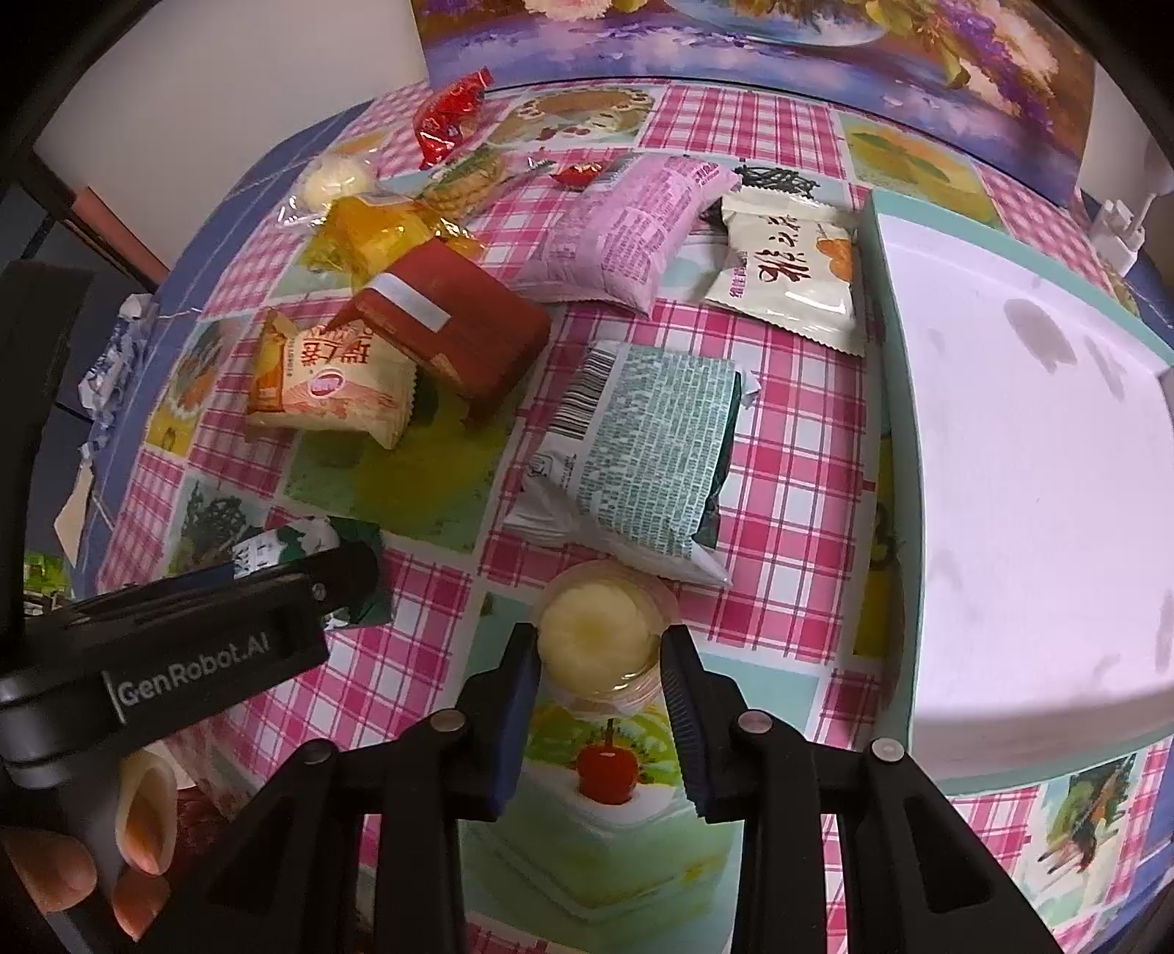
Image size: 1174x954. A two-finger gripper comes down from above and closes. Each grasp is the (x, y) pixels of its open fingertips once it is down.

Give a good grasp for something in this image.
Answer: [[531, 444], [759, 486]]

